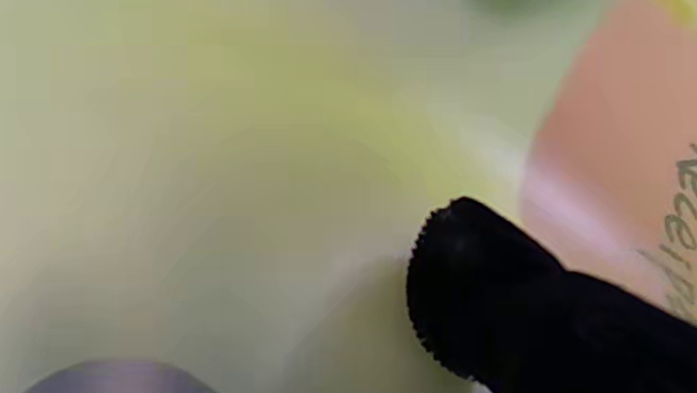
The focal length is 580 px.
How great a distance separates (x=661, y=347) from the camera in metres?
0.059

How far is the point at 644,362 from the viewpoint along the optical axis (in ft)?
0.192

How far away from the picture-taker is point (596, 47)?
0.171 m

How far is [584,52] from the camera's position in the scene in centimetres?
16.9

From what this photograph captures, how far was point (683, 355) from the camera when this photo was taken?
0.058 metres

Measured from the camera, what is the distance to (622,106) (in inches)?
6.67
